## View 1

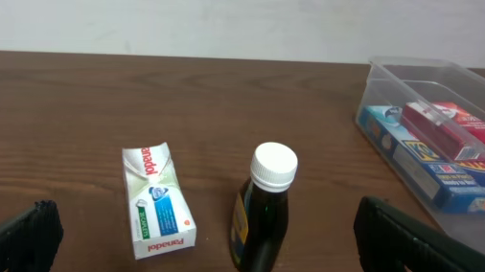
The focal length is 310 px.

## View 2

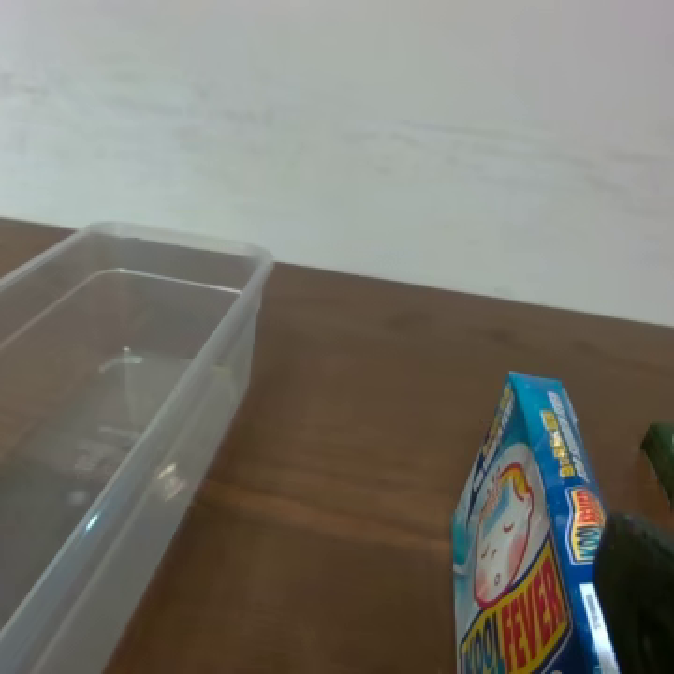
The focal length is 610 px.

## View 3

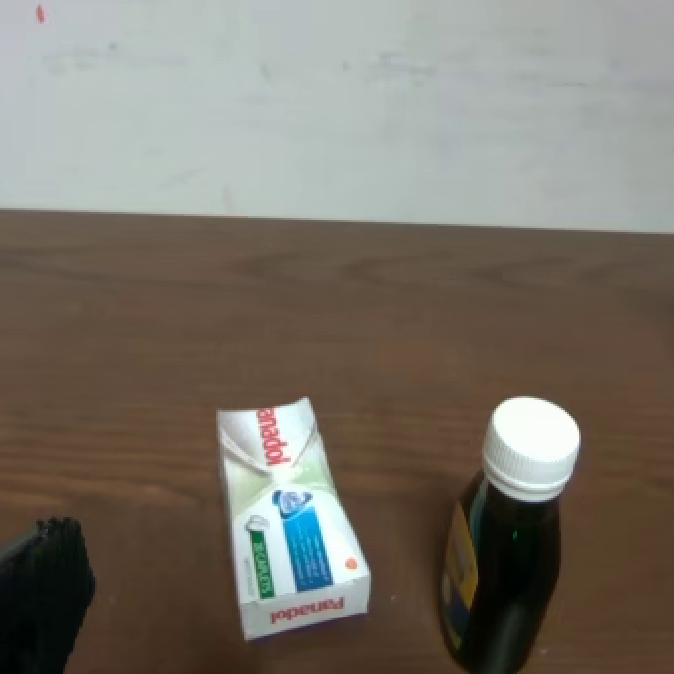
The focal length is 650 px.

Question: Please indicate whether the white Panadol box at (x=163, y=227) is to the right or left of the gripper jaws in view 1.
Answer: left

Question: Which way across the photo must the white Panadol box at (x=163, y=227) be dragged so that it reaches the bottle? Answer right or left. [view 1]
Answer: right

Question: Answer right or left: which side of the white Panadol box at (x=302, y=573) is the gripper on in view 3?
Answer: right

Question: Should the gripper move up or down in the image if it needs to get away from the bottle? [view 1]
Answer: up

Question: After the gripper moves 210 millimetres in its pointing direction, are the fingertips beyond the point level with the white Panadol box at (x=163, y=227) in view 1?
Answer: yep

